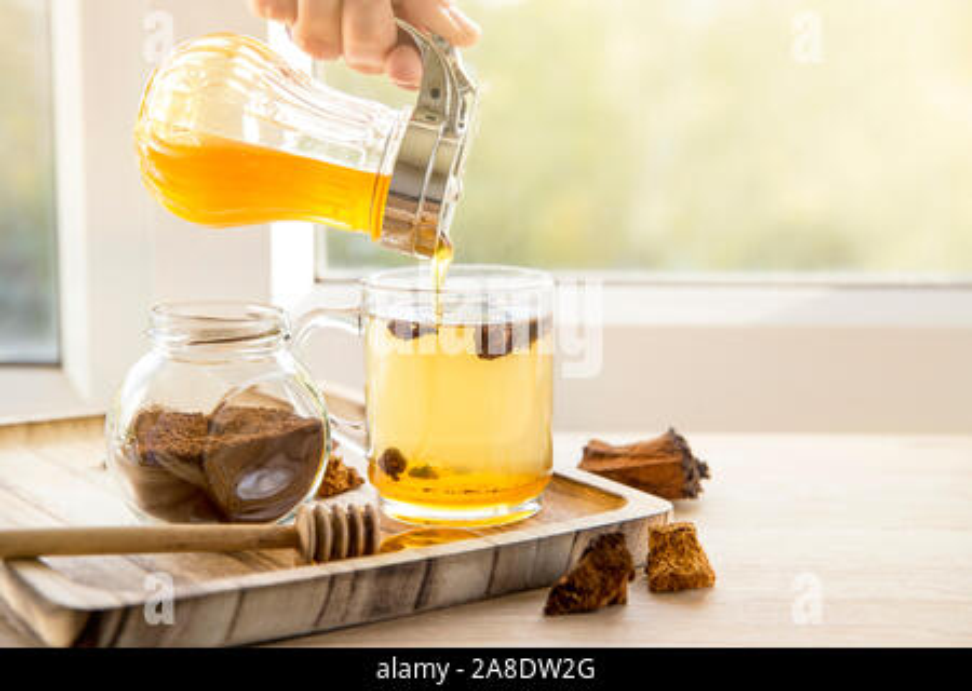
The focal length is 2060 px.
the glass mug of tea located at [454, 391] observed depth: 89.7 cm
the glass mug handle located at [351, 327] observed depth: 94.9 cm
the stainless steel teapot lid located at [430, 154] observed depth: 89.2 cm
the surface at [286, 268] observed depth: 129.6 cm
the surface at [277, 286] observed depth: 128.2 cm
